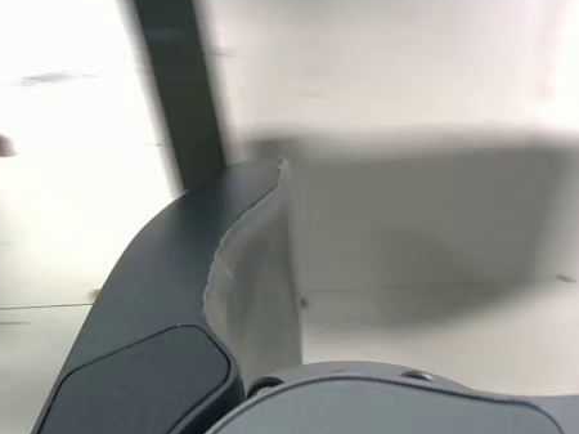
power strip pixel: not in this picture
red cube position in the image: can't see any red cube
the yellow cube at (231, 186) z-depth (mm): not in the image
camera-nearest of pixel (184, 247) and the narrow black straight strip at (170, 43): pixel (184, 247)
measured distance pixel (48, 220) to pixel (19, 269) (mm): 30
